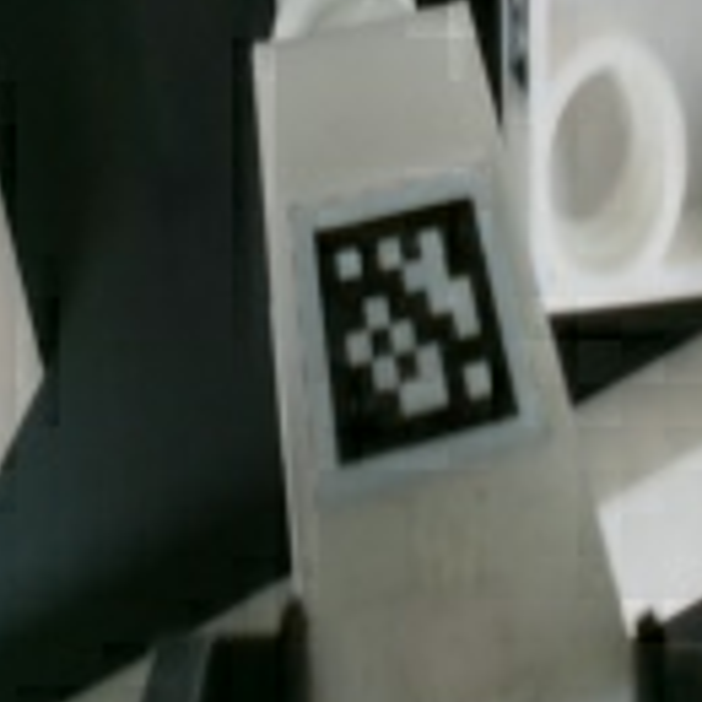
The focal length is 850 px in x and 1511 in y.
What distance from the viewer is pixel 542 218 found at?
0.178 m

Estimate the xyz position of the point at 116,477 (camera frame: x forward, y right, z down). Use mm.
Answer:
(211, -56, 17)

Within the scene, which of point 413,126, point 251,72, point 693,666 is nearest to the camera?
point 693,666

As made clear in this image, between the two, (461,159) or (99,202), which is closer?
(461,159)

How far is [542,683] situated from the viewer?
7.3 cm

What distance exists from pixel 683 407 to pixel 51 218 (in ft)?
0.486

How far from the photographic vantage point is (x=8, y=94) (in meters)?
0.196

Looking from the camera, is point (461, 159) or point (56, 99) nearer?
point (461, 159)

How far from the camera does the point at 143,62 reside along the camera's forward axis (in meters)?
0.196

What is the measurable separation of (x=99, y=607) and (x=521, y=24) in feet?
0.418

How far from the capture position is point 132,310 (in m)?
0.205

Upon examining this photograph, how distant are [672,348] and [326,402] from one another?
152 mm

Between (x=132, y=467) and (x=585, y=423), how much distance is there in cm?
10.9

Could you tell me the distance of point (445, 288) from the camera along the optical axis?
0.087 meters

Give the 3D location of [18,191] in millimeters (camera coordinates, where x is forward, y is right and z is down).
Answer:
(199, -75, -21)

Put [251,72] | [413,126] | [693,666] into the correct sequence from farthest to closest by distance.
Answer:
1. [251,72]
2. [413,126]
3. [693,666]

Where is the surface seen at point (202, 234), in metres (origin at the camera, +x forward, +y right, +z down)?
(0.202, -0.035, -0.015)

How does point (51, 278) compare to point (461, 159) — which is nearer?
point (461, 159)

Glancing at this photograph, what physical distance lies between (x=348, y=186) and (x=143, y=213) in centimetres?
11.9

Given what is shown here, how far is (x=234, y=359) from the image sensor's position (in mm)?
207

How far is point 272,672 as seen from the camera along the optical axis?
0.074m

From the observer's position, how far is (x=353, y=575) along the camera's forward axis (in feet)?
0.251
